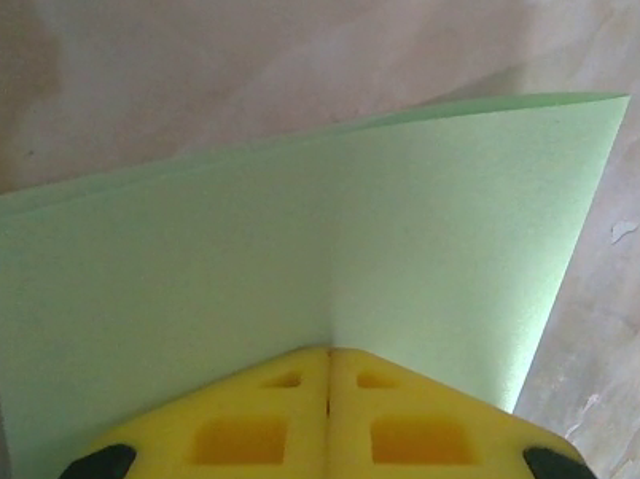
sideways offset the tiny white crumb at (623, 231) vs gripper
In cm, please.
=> Right by 7.6 cm
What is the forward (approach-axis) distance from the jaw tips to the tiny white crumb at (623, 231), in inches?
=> 2.6 in
